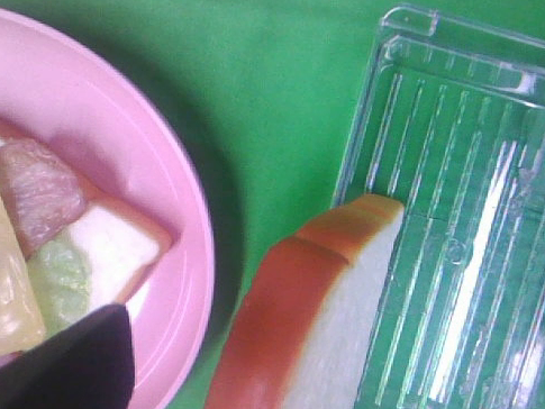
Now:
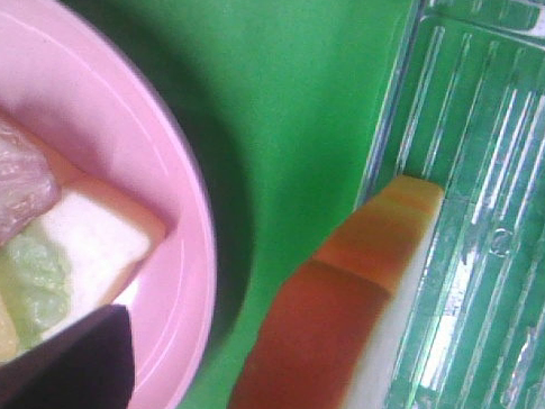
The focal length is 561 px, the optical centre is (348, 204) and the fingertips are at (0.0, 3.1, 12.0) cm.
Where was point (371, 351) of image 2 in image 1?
[336, 301]
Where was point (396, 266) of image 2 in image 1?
[355, 245]
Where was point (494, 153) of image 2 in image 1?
[446, 176]
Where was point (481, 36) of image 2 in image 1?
[432, 82]
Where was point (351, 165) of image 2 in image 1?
[327, 186]
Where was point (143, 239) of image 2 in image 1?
[153, 246]
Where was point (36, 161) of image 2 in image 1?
[69, 179]
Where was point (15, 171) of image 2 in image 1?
[51, 187]
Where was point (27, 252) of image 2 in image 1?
[56, 255]
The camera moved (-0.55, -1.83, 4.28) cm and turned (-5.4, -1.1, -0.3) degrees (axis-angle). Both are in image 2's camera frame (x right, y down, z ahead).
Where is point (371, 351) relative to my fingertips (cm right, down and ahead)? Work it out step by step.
Match in image 1: (336, 301)
Lens distortion: small
With the camera's turn undone = (336, 301) rotated by (5.4, 1.1, 0.3) degrees = (346, 247)
Disparity in y = 247 - 351 = -104 px
Pixels from centre = 247 - 204 = 43 px
Depth = (focal length * move down - pixels from centre * move ahead) / disparity = (561 * (-1.83) - 43 * 4.28) / (-104) = (-1026.63 - 184.04) / (-104) = -1210.67 / (-104) = 11.6 cm
Right of the camera = (x - centre x) * depth / focal length = (371 - 348) * 11.6 / 561 = 0.5 cm
Down from the camera = (y - centre y) * depth / focal length = (351 - 204) * 11.6 / 561 = 3.0 cm
Offset = (right, down, depth) - fingertips = (0.5, 3.0, 11.6) - (0.0, 3.1, 12.0) = (0.5, -0.1, -0.4) cm
Would closing now pinch that exact spot? yes
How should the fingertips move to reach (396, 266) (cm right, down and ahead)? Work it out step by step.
Match in image 1: (355, 245)
Lens distortion: small
With the camera's turn undone = (355, 245) rotated by (5.4, 1.1, 0.3) degrees = (366, 192)
Disparity in y = 192 - 266 = -74 px
Pixels from centre = 192 - 204 = -12 px
Depth = (focal length * move down - pixels from centre * move ahead) / disparity = (561 * (-1.83) - (-12) * 4.28) / (-74) = (-1026.63 - (-51.36)) / (-74) = -975.27 / (-74) = 13.2 cm
Right of the camera = (x - centre x) * depth / focal length = (396 - 348) * 13.2 / 561 = 1.1 cm
Down from the camera = (y - centre y) * depth / focal length = (266 - 204) * 13.2 / 561 = 1.5 cm
Offset = (right, down, depth) - fingertips = (1.1, 1.5, 13.2) - (0.0, 3.1, 12.0) = (1.1, -1.6, 1.2) cm
Would closing now pinch that exact spot? no
